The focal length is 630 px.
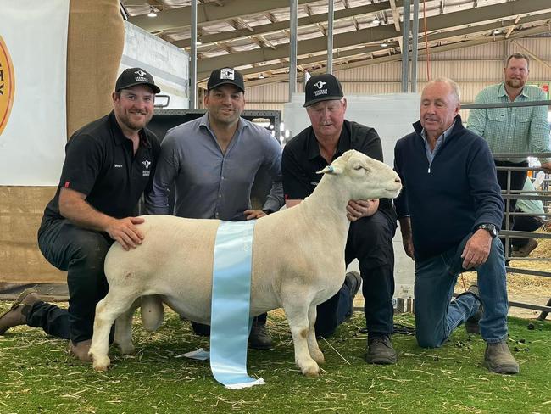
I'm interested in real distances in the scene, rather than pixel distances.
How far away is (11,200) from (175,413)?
3.90 metres

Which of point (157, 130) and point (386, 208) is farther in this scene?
point (157, 130)

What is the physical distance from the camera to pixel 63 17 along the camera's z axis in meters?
6.11

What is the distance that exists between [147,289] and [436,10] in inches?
811

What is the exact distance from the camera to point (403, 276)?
5.78m

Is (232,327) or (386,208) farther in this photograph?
(386,208)

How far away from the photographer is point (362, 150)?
4.33 m

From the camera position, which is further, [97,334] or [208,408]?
[97,334]

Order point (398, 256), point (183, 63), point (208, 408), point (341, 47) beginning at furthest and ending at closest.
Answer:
point (341, 47) > point (183, 63) > point (398, 256) > point (208, 408)

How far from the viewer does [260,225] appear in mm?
3879

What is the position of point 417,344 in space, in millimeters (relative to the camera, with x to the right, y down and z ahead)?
(1026, 989, 4559)

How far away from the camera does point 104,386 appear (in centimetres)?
337

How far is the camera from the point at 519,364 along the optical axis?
13.2 feet

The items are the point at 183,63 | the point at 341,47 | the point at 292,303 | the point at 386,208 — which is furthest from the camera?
the point at 341,47

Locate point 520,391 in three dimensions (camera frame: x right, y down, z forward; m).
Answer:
(1.33, 1.00, 3.42)

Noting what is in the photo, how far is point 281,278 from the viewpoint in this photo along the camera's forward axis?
371 centimetres

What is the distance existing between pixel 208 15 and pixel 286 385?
14102mm

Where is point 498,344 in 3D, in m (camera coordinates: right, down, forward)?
(1.39, 0.85, 3.94)

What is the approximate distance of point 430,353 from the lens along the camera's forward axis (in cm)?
430

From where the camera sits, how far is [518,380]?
3654 mm

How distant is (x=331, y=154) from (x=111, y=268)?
1.71 meters

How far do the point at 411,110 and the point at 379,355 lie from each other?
2479 mm

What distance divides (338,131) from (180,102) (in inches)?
152
